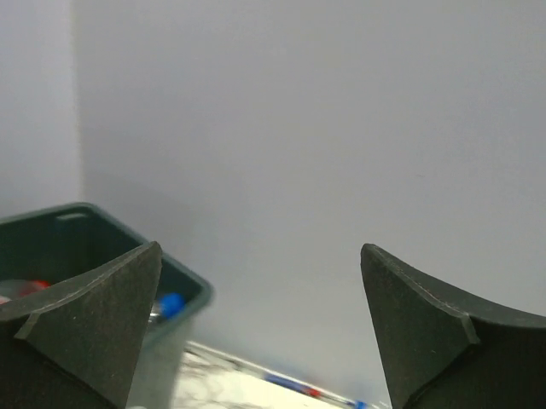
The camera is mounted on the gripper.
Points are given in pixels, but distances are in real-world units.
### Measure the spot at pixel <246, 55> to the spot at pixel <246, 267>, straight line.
35.9cm

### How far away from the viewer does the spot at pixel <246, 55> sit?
47.1cm

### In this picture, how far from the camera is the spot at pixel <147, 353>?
31.7cm

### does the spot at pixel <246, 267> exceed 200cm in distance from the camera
no

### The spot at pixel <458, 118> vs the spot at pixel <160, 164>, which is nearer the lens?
the spot at pixel <458, 118>

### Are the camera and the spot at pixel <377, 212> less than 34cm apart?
no

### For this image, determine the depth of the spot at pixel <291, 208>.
55.1cm

